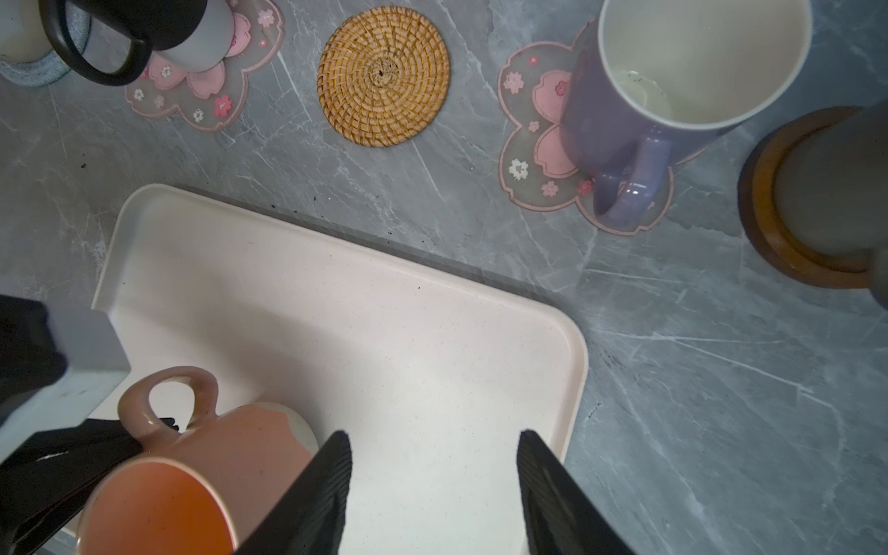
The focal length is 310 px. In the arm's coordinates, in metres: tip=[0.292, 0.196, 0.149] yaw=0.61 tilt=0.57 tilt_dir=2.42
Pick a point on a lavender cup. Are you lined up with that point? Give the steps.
Lavender cup: at (673, 96)
Spot straight below the gripper: (457, 359)
Error right in the image ≈ 0.147 m
Error up in the image ≈ 0.166 m
Image right, in the arm's axes = (cos(yaw), sin(yaw)) = (cos(0.61), sin(0.61)) = (0.820, 0.573)
Image up, in the arm's axes = (-sin(yaw), cos(yaw)) = (-0.573, 0.820)
Move = error right × image right + error up × image up = 0.147 × (0.820, 0.573) + 0.166 × (-0.573, 0.820) = (0.025, 0.220) m
New position = tip + move = (0.292, 0.196) + (0.025, 0.220) = (0.317, 0.416) m
Distance to move = √(0.025² + 0.220²) = 0.221 m
Lined up (within 0.02 m)? 0.221 ≥ 0.02, so no
